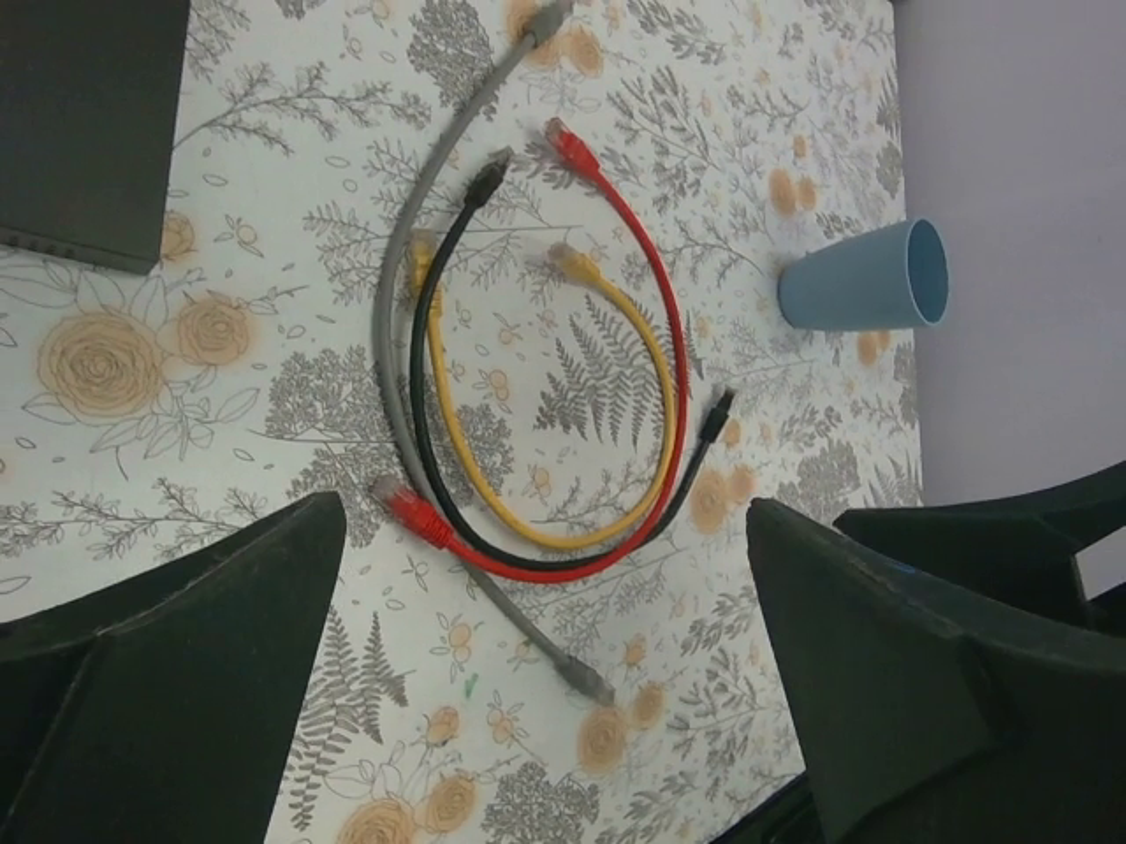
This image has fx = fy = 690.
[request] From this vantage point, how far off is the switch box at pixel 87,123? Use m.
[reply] 0.229 m
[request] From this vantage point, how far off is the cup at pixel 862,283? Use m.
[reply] 0.487 m
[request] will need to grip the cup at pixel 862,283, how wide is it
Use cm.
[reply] 7.0 cm
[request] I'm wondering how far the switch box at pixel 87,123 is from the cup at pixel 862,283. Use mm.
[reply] 457 mm
